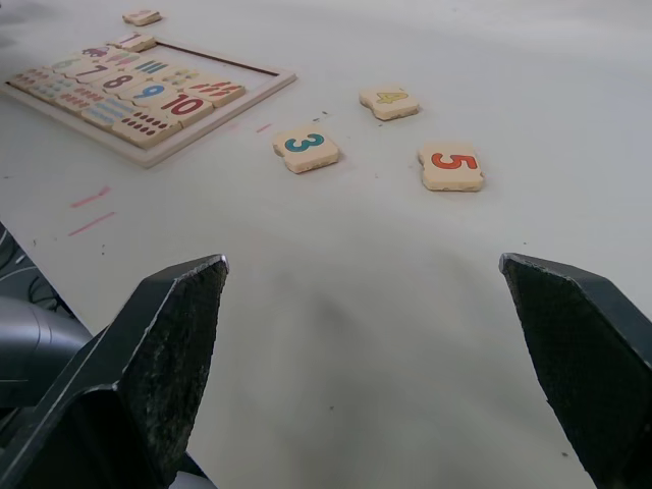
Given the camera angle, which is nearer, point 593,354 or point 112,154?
point 593,354

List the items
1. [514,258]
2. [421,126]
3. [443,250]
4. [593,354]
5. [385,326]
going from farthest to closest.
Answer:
[421,126], [443,250], [385,326], [514,258], [593,354]

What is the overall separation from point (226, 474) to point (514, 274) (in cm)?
9.2

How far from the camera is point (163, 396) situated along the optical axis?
6.5cm

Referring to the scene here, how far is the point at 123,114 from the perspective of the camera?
0.253 m

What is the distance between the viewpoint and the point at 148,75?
29.4cm

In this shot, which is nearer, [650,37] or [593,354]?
[593,354]

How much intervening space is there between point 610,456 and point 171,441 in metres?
0.073

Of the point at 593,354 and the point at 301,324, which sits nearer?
the point at 593,354

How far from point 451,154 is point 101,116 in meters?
0.217

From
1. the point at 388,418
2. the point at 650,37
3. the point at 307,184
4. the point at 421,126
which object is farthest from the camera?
the point at 650,37

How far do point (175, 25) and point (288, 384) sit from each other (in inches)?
15.21

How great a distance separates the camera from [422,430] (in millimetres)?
112

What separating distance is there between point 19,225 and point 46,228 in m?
0.015

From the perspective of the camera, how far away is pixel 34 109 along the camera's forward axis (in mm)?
276

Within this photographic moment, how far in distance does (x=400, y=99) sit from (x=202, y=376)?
0.208 metres

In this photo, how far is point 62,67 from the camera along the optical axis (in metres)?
0.320

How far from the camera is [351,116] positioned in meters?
0.239

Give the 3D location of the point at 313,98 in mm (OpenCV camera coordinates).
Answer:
(-8, -93, 259)

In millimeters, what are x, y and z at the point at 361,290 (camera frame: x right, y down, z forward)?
(13, 18, 148)

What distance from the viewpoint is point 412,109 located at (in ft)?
0.773

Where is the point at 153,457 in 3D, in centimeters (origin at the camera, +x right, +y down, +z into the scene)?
(-2.7, 3.4, 6.2)

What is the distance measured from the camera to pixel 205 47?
0.336 meters
